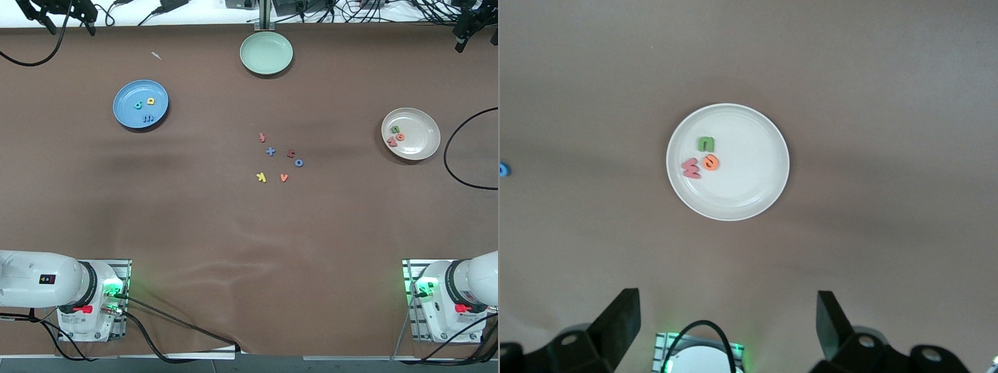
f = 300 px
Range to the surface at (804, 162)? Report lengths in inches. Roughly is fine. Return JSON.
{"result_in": 20}
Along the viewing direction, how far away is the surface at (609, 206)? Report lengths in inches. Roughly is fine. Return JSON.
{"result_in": 21}
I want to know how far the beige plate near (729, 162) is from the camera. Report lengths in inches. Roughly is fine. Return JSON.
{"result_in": 20}
